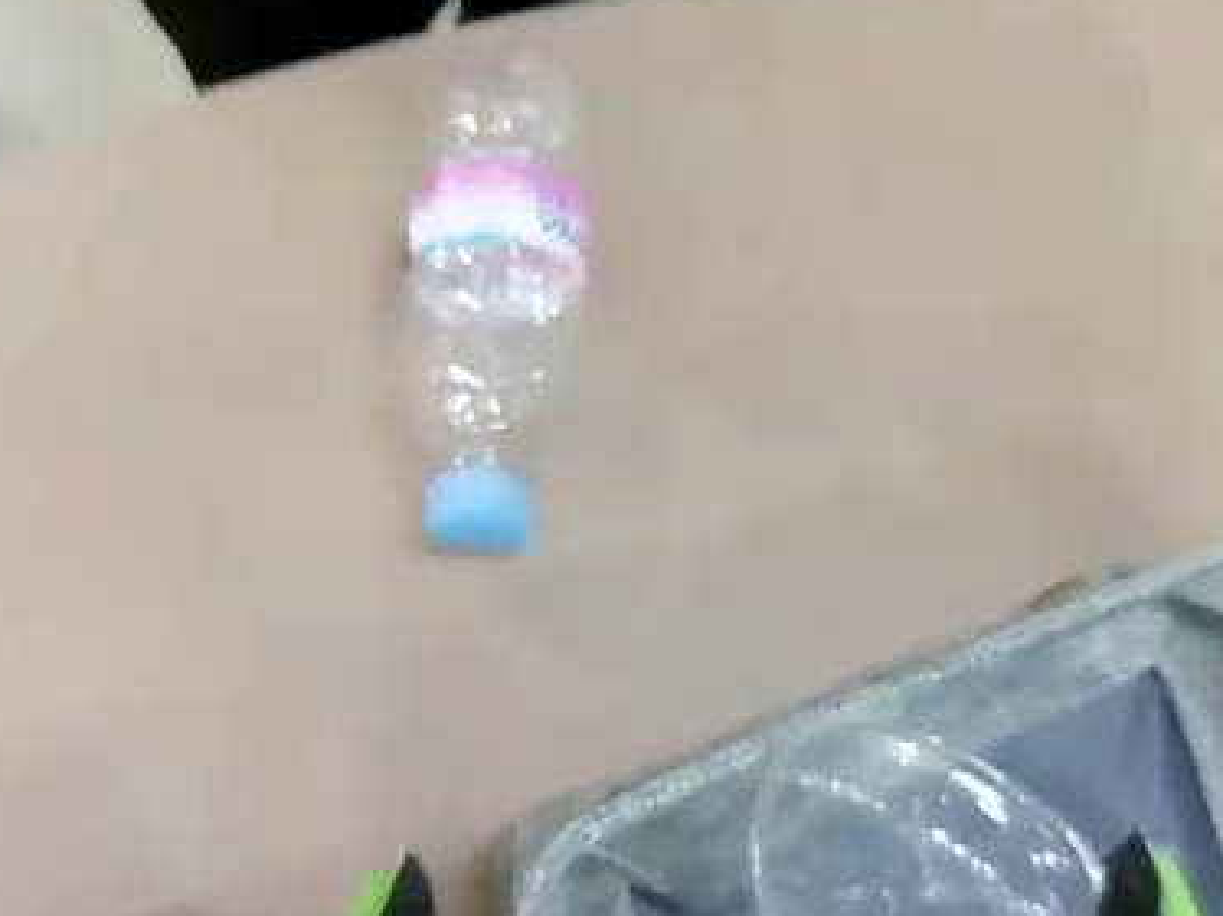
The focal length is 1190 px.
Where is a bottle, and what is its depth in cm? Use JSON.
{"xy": [498, 227], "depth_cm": 34.8}
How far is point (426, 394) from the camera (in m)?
0.38
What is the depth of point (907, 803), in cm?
37.4
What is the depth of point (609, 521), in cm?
38.5
